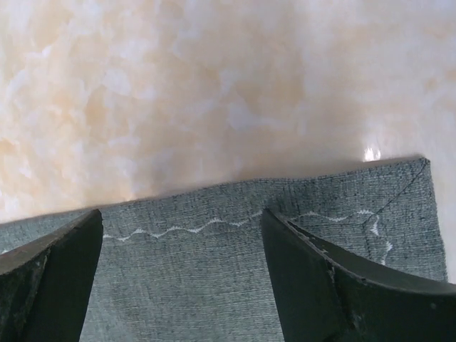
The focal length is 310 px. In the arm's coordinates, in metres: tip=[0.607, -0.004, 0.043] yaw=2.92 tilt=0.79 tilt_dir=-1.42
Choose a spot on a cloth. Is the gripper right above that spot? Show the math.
Cloth: at (182, 288)
Where the gripper would land: (193, 207)
Error right in the image ≈ -0.007 m
Error up in the image ≈ -0.050 m
Image right, in the arm's axes = (cos(yaw), sin(yaw)) = (cos(2.92), sin(2.92)) = (-0.976, 0.220)
Image up, in the arm's axes = (-sin(yaw), cos(yaw)) = (-0.220, -0.976)
Move = error right · image right + error up · image up = -0.007 · (-0.976, 0.220) + (-0.050) · (-0.220, -0.976) = (0.018, 0.047) m
Target = tip + move = (0.607, -0.004) + (0.018, 0.047) = (0.625, 0.043) m
Distance to move = √(0.018² + 0.047²) = 0.050 m
Lined up (within 0.02 m)? 0.050 ≥ 0.02, so no
